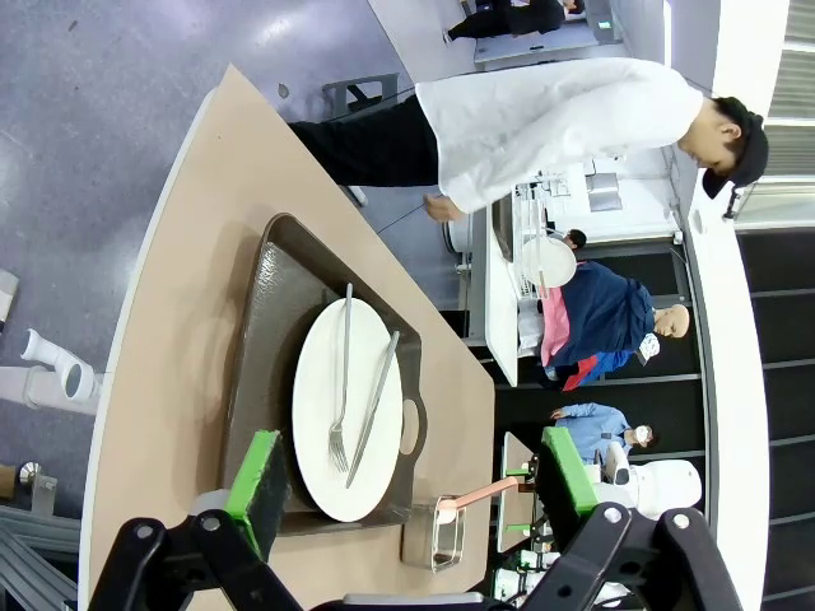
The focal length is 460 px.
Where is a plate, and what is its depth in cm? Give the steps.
Position in the image: (558, 264)
Edge pixels: (522, 262), (576, 262)
Size in the image = 576 - 522 = 54 px
Physical size ≈ 24.4 cm
Distance from the camera = focal length * physical size / size in the image = 460 * 24.4 / 54 = 207.9 cm
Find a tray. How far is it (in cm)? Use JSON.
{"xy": [301, 276], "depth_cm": 46.6}
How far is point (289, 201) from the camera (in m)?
0.464
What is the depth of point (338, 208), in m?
0.557
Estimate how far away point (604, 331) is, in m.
2.233
